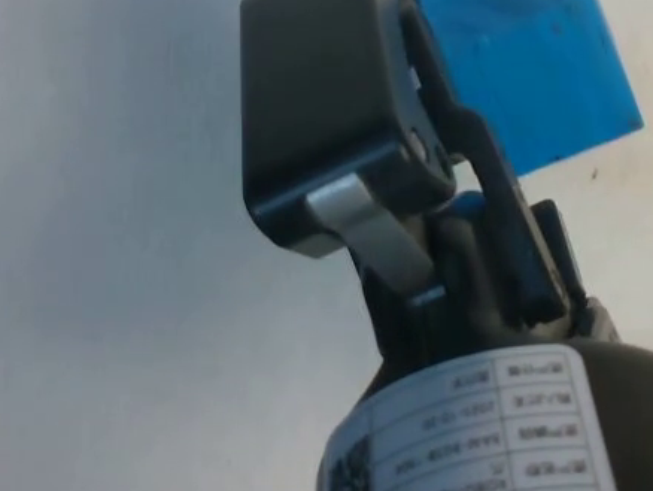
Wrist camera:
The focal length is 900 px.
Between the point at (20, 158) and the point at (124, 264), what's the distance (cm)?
~6.1 centimeters

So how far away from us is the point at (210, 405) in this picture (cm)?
About 43.5 centimeters from the camera.

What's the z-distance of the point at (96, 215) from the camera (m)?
I'd say 0.354 meters.

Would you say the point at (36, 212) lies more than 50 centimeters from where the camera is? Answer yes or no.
No

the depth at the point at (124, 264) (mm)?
Somewhere near 372 millimeters.

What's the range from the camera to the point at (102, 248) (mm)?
Looks like 366 millimeters.

